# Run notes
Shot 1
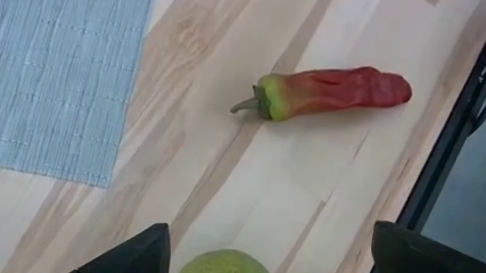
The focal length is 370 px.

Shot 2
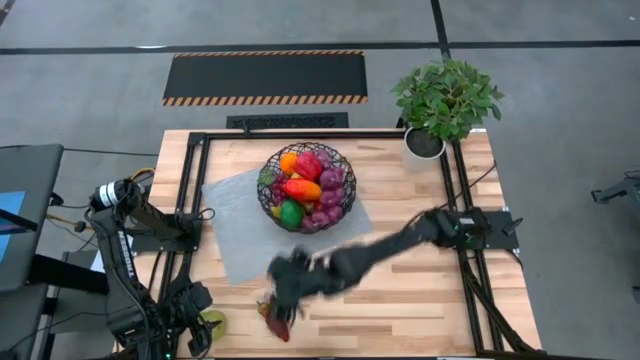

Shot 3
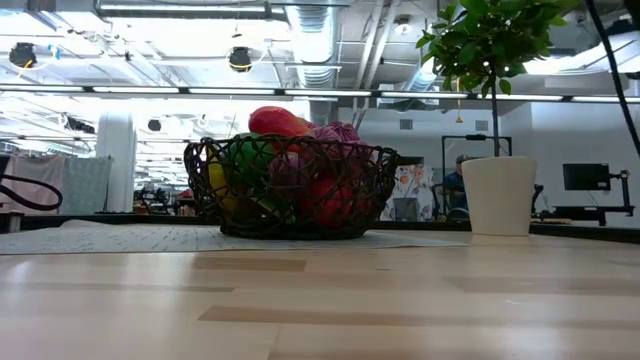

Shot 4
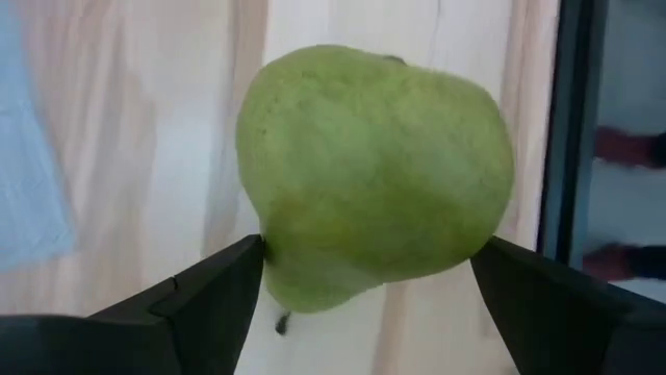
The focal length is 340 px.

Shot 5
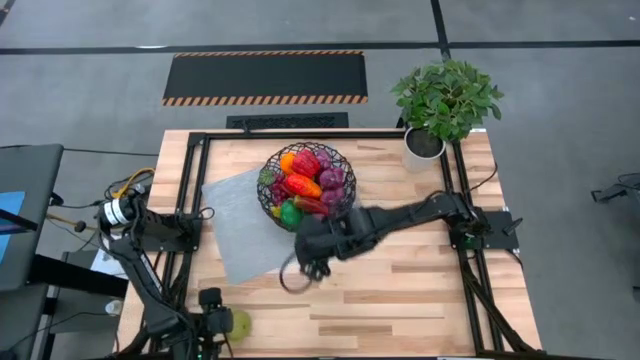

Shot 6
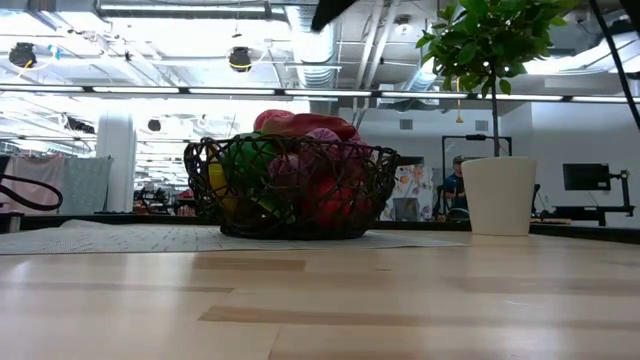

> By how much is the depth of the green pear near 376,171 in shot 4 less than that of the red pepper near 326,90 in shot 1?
0.181 meters
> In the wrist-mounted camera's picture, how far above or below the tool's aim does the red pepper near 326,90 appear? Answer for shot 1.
Up: 0.024 meters
